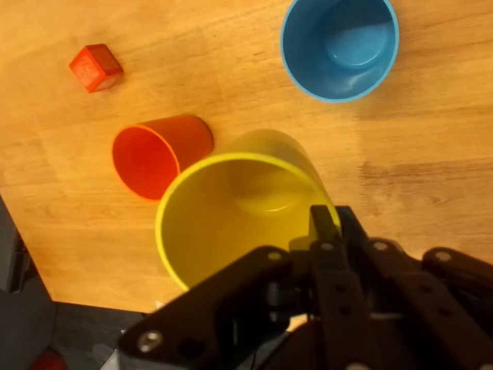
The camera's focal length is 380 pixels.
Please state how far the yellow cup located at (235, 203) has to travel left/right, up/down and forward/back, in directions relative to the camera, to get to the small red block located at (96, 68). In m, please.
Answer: 0.156 meters to the left; 0.134 meters up; 0.162 meters forward
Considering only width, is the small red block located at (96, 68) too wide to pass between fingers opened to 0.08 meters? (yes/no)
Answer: No
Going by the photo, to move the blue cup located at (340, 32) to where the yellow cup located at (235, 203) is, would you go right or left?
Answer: Left
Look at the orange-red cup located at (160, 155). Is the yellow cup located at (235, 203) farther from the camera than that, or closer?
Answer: Closer
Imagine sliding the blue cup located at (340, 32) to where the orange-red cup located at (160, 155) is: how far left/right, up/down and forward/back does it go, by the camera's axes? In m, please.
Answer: 0.177 meters to the left; 0.095 meters down; 0.101 meters forward
